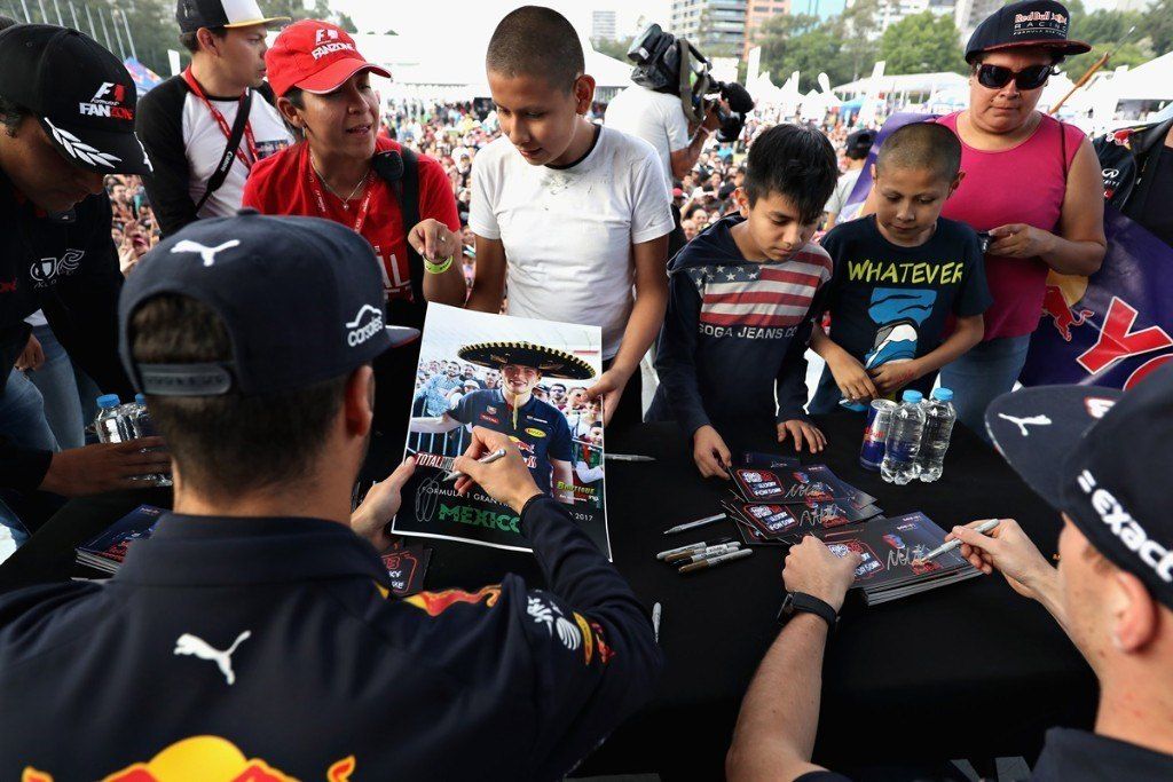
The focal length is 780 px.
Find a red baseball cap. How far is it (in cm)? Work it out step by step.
Location: (314, 57)
Edges: (265, 58), (388, 70)
Apparent size = √((388 - 265)² + (70 - 58)²) = 124 px
True size ≈ 22.3 cm
Distance from the camera = focal length × true size / apparent size = 780 × 22.3 / 124 = 140.3 cm
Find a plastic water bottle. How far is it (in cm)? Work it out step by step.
Location: (903, 440)
Edges: (895, 483), (914, 391)
Apparent size = √((914 - 895)² + (483 - 391)²) = 94 px
True size ≈ 15.3 cm
Distance from the camera = focal length × true size / apparent size = 780 × 15.3 / 94 = 127.0 cm
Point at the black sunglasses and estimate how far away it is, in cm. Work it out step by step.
Location: (1016, 76)
Edges: (977, 77), (1055, 71)
Apparent size = √((1055 - 977)² + (77 - 71)²) = 78 px
True size ≈ 15.3 cm
Distance from the camera = focal length × true size / apparent size = 780 × 15.3 / 78 = 153.0 cm
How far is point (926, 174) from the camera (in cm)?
145.9
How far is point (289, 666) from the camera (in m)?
0.619
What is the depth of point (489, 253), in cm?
155.2
